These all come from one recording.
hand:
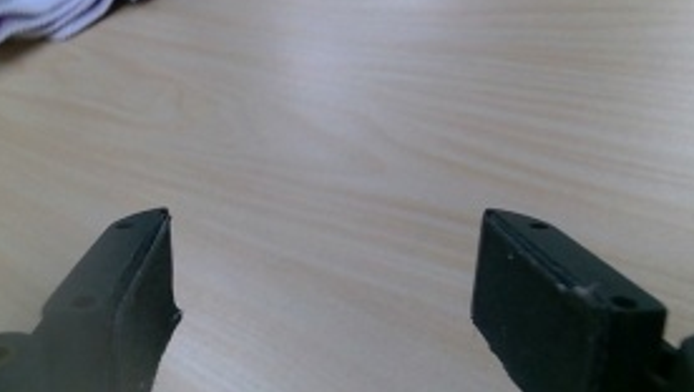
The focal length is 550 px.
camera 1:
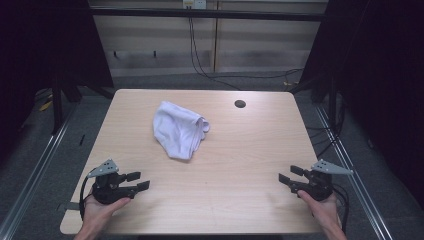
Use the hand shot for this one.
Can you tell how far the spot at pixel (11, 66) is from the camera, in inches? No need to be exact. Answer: 12 inches
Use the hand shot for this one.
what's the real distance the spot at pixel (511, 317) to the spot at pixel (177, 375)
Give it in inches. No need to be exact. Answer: 4 inches
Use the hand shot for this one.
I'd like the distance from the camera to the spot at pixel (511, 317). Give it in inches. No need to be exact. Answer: 4 inches
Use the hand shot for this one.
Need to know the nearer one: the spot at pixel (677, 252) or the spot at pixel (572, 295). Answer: the spot at pixel (572, 295)
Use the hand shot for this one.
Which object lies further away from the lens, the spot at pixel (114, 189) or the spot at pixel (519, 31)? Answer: the spot at pixel (519, 31)
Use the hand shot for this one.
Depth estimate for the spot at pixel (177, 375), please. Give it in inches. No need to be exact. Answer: 6 inches
